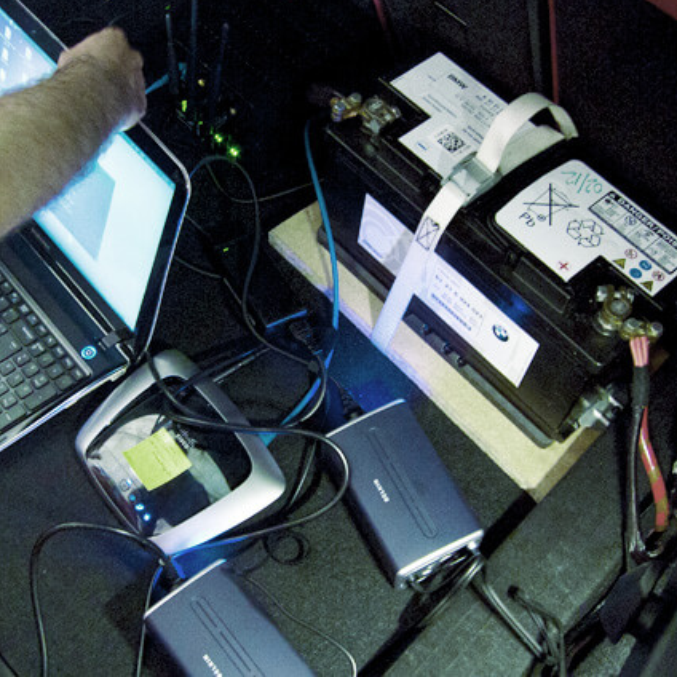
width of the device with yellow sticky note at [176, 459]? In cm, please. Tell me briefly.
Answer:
Approximately 15.5 centimeters.
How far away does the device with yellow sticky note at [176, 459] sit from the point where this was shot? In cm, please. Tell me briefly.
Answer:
80.0 centimeters.
